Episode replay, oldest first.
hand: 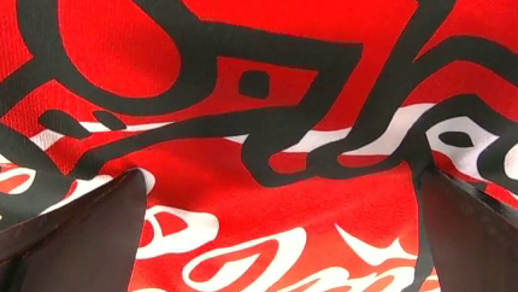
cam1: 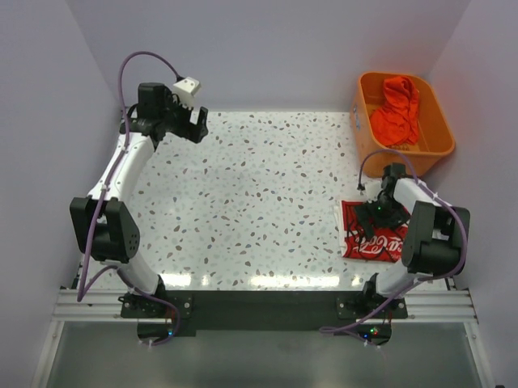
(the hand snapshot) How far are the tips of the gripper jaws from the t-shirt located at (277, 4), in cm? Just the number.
6.8

